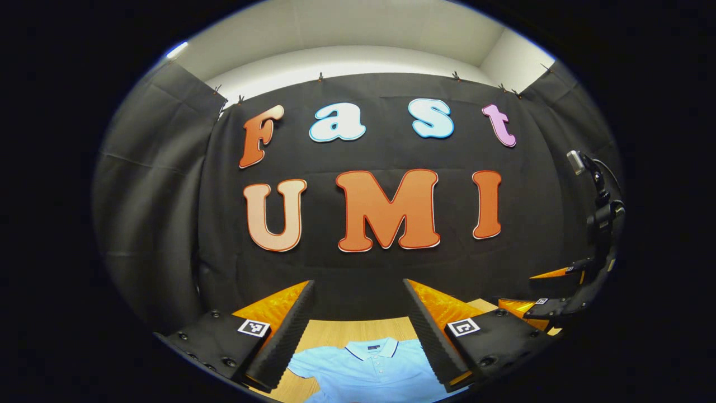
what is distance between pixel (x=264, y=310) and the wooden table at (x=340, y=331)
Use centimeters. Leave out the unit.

68.5

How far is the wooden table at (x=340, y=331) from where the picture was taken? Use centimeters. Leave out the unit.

55.5

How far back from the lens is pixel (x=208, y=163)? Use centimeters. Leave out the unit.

66.2

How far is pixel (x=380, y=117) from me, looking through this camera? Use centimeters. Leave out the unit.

68.8

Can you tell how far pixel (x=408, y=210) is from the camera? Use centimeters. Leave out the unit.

63.0

